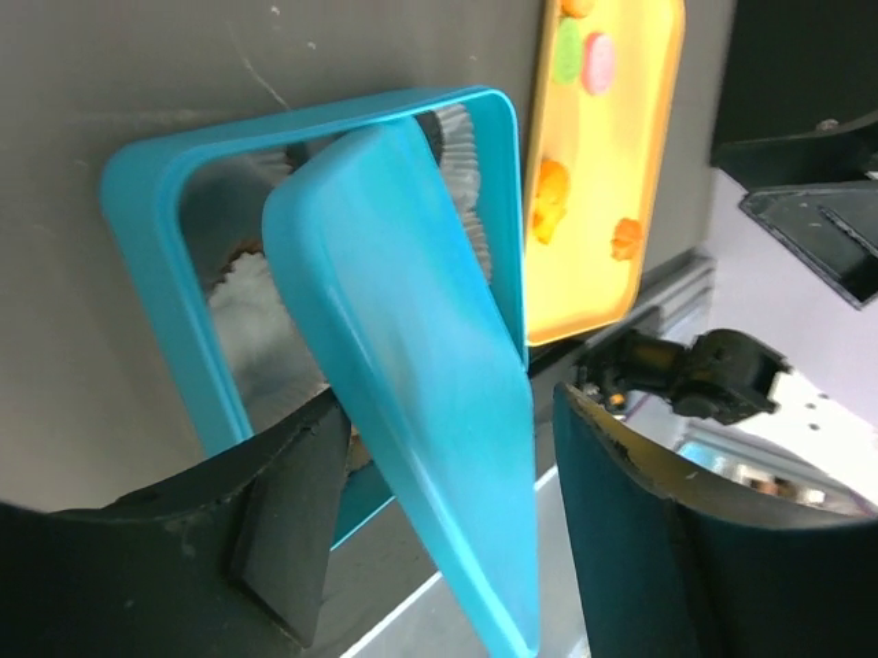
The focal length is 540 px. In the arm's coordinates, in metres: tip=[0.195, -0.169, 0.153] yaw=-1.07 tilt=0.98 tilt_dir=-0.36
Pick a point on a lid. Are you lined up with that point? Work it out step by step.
Lid: at (379, 280)
Where the gripper would land if it went straight down: (426, 390)
Error right in the picture ≈ -0.008 m
Error up in the picture ≈ 0.033 m
Picture right, in the arm's axes = (cos(yaw), sin(yaw)) = (cos(-1.07), sin(-1.07)) = (0.480, -0.877)
Picture up, in the arm's axes = (-sin(yaw), cos(yaw)) = (0.877, 0.480)
Move = error right · picture right + error up · picture up = -0.008 · (0.480, -0.877) + 0.033 · (0.877, 0.480) = (0.025, 0.023) m
Goal = tip + move = (0.195, -0.169) + (0.025, 0.023) = (0.220, -0.146) m
Distance to move = √(0.025² + 0.023²) = 0.034 m
Lined up (within 0.02 m)? 0.034 ≥ 0.02, so no
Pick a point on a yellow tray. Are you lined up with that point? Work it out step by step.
Yellow tray: at (605, 136)
Where the gripper would land if it went straight down: (426, 390)
Error right in the picture ≈ 0.355 m
Error up in the picture ≈ 0.086 m
Picture right, in the arm's axes = (cos(yaw), sin(yaw)) = (cos(-1.07), sin(-1.07)) = (0.480, -0.877)
Picture up, in the arm's axes = (-sin(yaw), cos(yaw)) = (0.877, 0.480)
Move = error right · picture right + error up · picture up = 0.355 · (0.480, -0.877) + 0.086 · (0.877, 0.480) = (0.246, -0.270) m
Goal = tip + move = (0.195, -0.169) + (0.246, -0.270) = (0.441, -0.439) m
Distance to move = √(0.246² + (-0.270)²) = 0.365 m
Lined up (within 0.02 m)? 0.365 ≥ 0.02, so no
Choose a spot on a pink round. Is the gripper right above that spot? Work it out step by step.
Pink round: at (598, 71)
Where the gripper would land if it went straight down: (426, 390)
Error right in the picture ≈ 0.318 m
Error up in the picture ≈ 0.133 m
Picture right, in the arm's axes = (cos(yaw), sin(yaw)) = (cos(-1.07), sin(-1.07)) = (0.480, -0.877)
Picture up, in the arm's axes = (-sin(yaw), cos(yaw)) = (0.877, 0.480)
Move = error right · picture right + error up · picture up = 0.318 · (0.480, -0.877) + 0.133 · (0.877, 0.480) = (0.269, -0.215) m
Goal = tip + move = (0.195, -0.169) + (0.269, -0.215) = (0.464, -0.384) m
Distance to move = √(0.269² + (-0.215)²) = 0.344 m
Lined up (within 0.02 m)? 0.344 ≥ 0.02, so no
